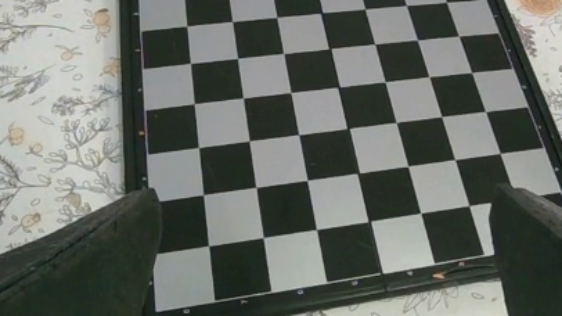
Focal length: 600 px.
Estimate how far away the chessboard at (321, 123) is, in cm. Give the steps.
Real size: about 31.2 cm
Edges: (125, 144), (542, 101)
Size in pixels = sqrt((542 - 125)^2 + (144 - 101)^2) = 419 px
Distance from the camera = focal length * real size / size in pixels = 600 * 31.2 / 419 = 44.7 cm
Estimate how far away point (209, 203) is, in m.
0.397
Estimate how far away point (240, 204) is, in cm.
39.9
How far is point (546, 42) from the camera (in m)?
0.518
